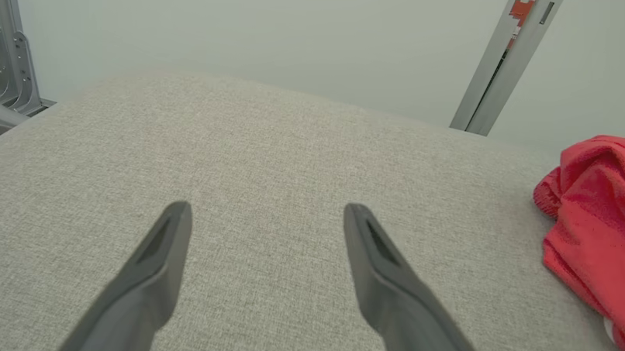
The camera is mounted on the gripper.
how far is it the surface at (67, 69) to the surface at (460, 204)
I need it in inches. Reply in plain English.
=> It comes to 35.8 inches.
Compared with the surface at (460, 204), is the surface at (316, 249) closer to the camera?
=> Yes
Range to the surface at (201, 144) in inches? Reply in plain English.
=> About 12.6 inches.
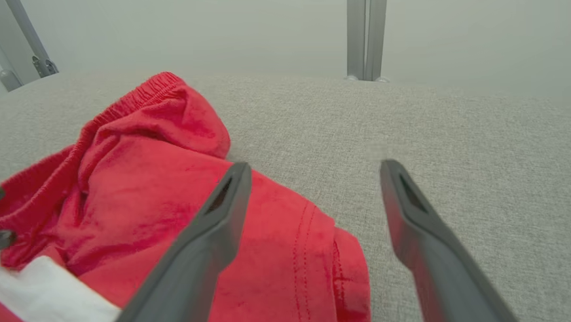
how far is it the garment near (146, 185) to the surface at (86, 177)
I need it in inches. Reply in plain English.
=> It comes to 2.5 inches.
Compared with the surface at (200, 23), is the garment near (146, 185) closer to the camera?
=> Yes
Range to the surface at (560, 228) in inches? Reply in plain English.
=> About 8.0 inches.
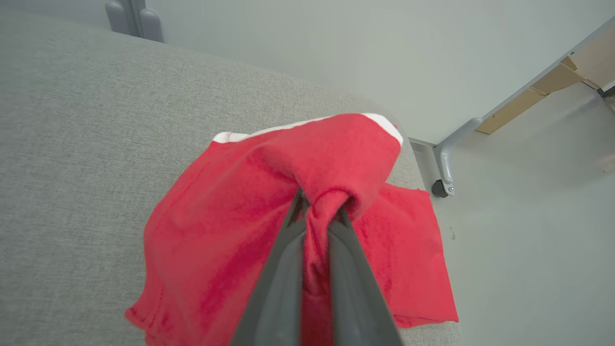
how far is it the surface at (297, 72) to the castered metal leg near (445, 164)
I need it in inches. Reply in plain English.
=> It comes to 23.3 inches.
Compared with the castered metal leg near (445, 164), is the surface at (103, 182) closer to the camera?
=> Yes
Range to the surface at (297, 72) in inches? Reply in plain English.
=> About 24.8 inches.
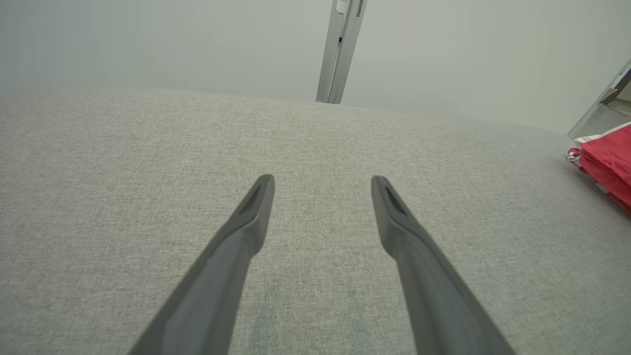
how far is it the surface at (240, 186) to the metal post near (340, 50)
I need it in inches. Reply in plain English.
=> It comes to 21.4 inches.
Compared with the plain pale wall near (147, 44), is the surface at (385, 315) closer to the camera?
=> Yes
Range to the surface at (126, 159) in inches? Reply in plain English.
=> About 8.1 inches.
